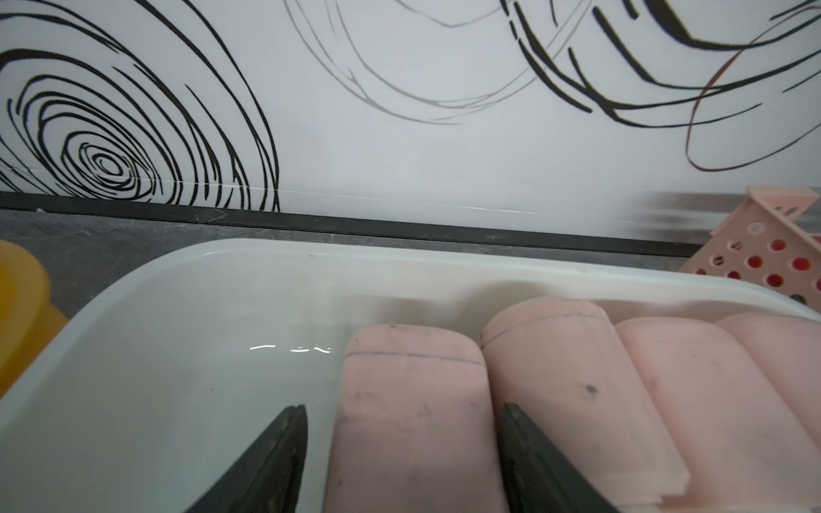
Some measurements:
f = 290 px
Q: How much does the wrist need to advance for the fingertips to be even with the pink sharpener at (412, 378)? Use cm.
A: 0.7 cm along the approach axis.
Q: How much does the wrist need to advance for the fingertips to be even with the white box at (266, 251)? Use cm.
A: 6.1 cm along the approach axis.
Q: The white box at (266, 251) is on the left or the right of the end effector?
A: Left, judging by the image.
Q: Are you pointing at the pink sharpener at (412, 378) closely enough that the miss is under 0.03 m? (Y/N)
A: Y
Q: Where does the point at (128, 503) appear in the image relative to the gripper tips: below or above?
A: The point at (128, 503) appears below the gripper tips in the image.
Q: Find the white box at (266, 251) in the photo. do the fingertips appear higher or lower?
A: The fingertips are lower in the photo.
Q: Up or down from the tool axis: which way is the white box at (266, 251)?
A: Move the gripper up.
